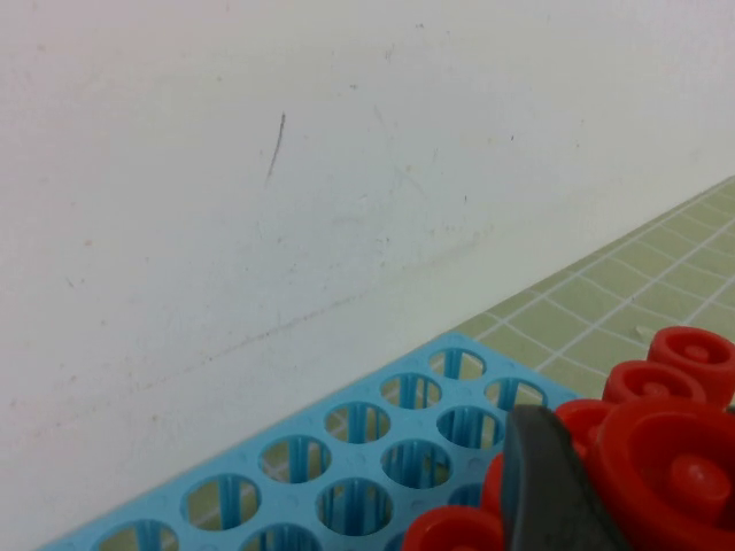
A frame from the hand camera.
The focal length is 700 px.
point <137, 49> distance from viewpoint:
235 millimetres.
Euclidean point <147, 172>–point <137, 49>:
42 millimetres.
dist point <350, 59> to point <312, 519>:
187 millimetres.
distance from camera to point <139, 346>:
278 millimetres.
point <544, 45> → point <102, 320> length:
282 millimetres.
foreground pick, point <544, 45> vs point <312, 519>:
Point <312, 519>.
